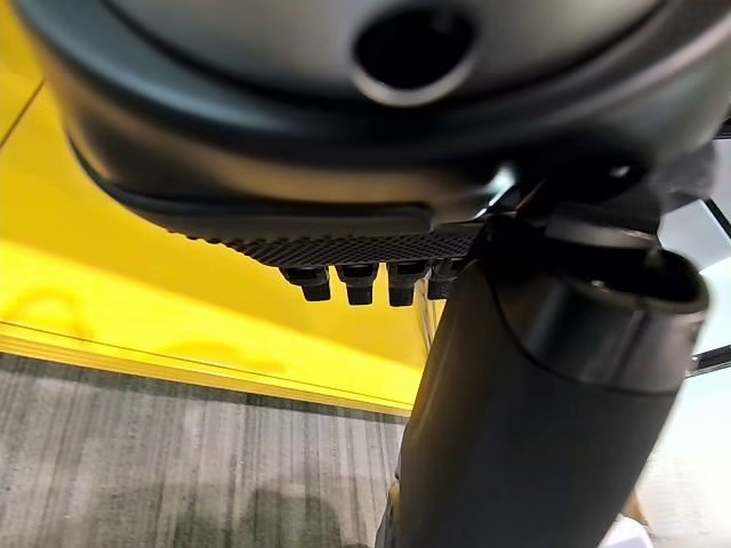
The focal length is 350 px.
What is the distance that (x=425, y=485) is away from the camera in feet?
0.24

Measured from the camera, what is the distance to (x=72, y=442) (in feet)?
1.29

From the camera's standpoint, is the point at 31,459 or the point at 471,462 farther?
the point at 31,459

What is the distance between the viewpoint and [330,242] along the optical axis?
81mm

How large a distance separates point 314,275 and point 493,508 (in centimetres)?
7.8

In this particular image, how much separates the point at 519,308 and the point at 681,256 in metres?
0.03

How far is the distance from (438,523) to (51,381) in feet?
1.68

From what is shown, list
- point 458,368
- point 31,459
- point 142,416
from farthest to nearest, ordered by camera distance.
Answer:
point 142,416, point 31,459, point 458,368

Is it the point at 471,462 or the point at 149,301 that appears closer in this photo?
the point at 471,462

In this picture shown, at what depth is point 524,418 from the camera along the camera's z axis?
0.201 feet

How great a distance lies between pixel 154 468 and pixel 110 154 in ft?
1.69

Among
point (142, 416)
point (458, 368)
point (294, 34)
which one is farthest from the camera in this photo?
point (142, 416)

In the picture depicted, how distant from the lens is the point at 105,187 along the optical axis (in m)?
0.06

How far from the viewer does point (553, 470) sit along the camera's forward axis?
0.204 ft

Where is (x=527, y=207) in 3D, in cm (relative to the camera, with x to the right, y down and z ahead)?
(2.6, -1.4, 6.1)

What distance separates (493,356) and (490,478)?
0.03m

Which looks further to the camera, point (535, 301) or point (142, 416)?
point (142, 416)

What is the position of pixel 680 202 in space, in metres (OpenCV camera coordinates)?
(0.053, -0.015, 0.061)

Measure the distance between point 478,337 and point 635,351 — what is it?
0.077 ft

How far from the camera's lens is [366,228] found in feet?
0.24

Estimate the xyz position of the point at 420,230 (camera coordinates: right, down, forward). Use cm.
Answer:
(0.8, -1.2, 7.3)

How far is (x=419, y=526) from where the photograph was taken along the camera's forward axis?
75 mm

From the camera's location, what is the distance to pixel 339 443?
682 mm
